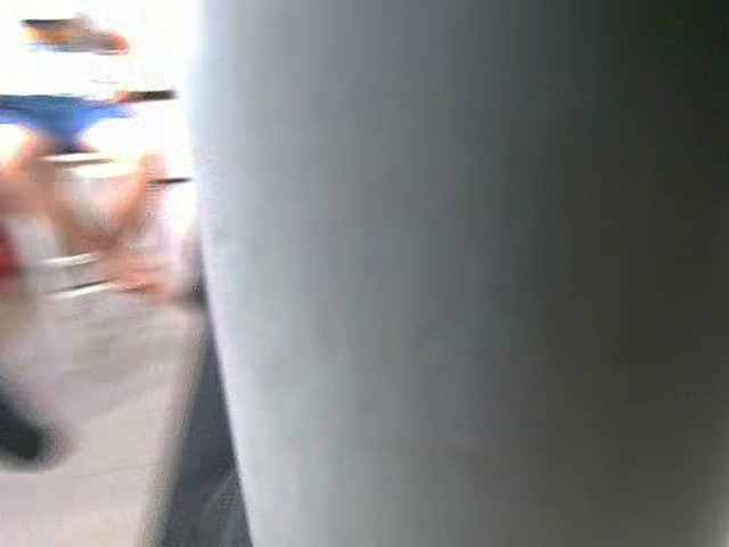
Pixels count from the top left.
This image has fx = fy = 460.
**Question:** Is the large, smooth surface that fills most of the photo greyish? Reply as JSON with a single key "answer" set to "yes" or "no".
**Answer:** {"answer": "yes"}

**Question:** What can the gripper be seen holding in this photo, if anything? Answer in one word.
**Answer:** Nothing

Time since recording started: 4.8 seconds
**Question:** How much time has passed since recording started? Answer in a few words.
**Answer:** 4.8 seconds

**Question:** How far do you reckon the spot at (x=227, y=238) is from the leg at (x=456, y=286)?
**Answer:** They're about 0.03 metres apart.

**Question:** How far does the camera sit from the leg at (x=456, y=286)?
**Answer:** Around 0.06 metres.

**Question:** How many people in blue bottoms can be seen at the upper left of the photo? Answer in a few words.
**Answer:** Just one person

